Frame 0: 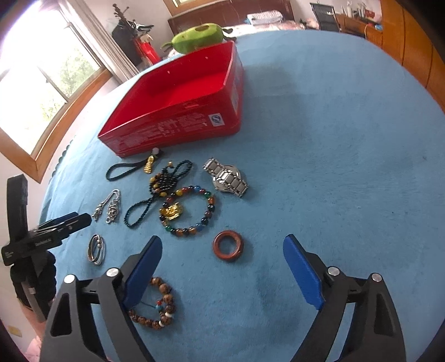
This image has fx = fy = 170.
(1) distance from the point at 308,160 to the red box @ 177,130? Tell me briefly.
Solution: Somewhere around 17.0 centimetres.
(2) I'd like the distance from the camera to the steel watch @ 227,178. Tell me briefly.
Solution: About 17.0 centimetres from the camera.
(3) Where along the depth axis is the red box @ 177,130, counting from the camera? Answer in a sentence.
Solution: The camera is 21.8 centimetres from the red box @ 177,130.
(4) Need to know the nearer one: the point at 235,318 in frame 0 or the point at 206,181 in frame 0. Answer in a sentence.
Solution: That's the point at 235,318 in frame 0.
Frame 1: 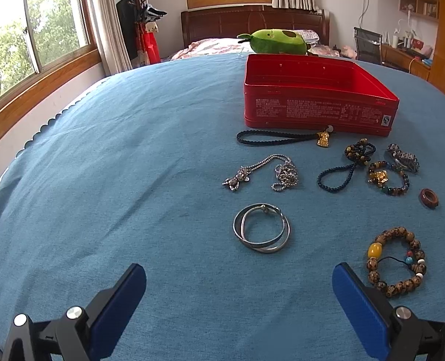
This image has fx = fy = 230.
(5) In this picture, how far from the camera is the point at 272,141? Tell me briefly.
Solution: About 29.3 centimetres.
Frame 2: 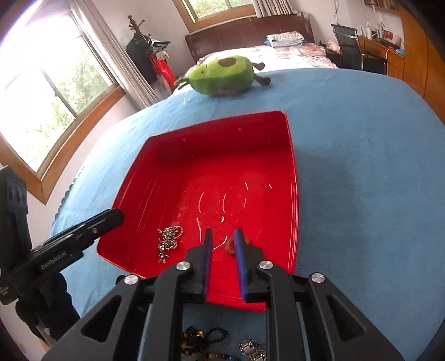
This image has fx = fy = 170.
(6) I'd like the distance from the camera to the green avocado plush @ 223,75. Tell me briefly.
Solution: Roughly 36.4 centimetres.
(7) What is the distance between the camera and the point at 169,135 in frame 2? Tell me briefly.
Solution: 28.4 centimetres.
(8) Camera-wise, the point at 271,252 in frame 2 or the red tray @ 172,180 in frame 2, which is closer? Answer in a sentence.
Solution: The point at 271,252 in frame 2 is closer to the camera.
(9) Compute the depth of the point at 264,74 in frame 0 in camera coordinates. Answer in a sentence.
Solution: It's about 26.7 centimetres away.
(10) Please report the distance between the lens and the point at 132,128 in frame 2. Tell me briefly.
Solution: Approximately 56.8 centimetres.
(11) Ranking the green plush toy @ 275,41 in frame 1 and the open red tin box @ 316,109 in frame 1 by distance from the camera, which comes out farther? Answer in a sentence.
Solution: I think the green plush toy.
